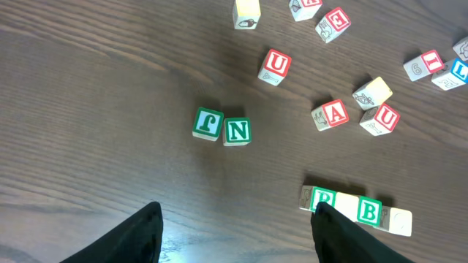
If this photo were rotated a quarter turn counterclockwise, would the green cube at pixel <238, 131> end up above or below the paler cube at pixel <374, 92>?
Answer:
below
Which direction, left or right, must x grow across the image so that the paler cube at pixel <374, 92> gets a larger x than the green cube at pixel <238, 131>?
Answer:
right
